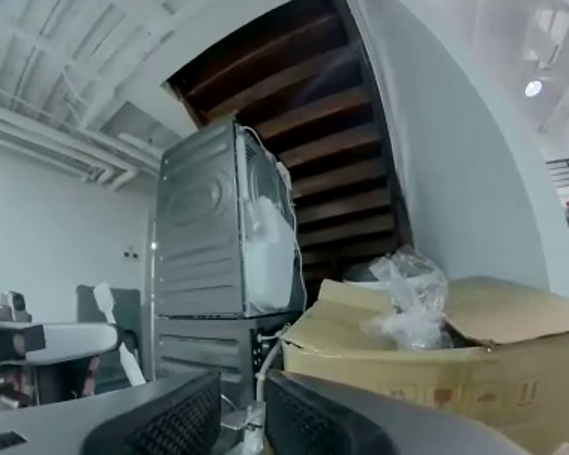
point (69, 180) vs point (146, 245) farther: point (146, 245)
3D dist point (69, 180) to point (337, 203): 8.6 feet
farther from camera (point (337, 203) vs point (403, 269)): point (337, 203)
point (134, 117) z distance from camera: 5.7 feet
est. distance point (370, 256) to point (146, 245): 8.0 feet
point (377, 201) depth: 6.3 feet
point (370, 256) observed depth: 7.3 feet
